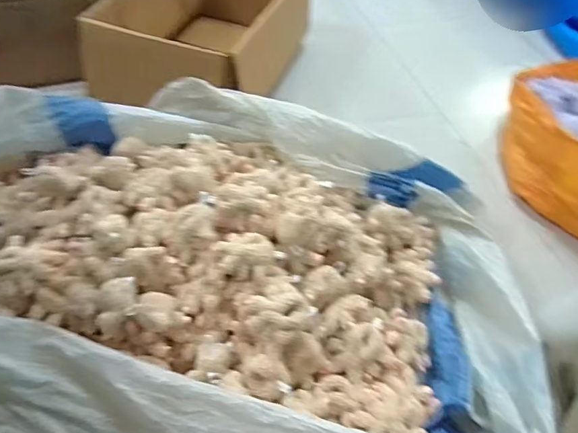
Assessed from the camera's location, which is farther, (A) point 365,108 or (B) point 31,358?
(A) point 365,108

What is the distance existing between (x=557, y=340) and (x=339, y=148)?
2.142ft

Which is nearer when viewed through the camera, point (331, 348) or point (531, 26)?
point (331, 348)

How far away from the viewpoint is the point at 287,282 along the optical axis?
0.909 metres

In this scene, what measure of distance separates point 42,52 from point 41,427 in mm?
1057

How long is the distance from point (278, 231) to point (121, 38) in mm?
768

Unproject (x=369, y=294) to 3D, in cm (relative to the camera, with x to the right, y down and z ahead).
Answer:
(18.0, 17.8, 106.5)

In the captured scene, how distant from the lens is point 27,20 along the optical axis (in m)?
1.285

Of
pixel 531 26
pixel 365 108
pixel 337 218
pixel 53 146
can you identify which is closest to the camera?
pixel 337 218

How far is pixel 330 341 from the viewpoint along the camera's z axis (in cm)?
92.1

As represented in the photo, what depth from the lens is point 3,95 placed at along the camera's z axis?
1.084 metres

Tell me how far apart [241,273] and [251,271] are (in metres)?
0.020

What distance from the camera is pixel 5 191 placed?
108.5 cm

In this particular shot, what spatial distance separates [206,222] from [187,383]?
315mm

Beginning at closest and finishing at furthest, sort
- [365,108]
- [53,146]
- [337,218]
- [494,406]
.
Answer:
[494,406], [337,218], [53,146], [365,108]

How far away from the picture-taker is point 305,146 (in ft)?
3.861

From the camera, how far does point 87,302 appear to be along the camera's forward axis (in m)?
0.853

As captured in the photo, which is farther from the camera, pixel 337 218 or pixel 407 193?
pixel 407 193

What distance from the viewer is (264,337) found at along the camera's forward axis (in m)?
0.849

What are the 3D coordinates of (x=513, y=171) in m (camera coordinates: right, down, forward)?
(0.655, -0.127, 1.429)

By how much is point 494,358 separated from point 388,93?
1.130 meters

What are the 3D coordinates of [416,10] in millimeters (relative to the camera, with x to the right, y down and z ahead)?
(583, -946, 2273)

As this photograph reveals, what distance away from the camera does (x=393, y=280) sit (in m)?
1.037
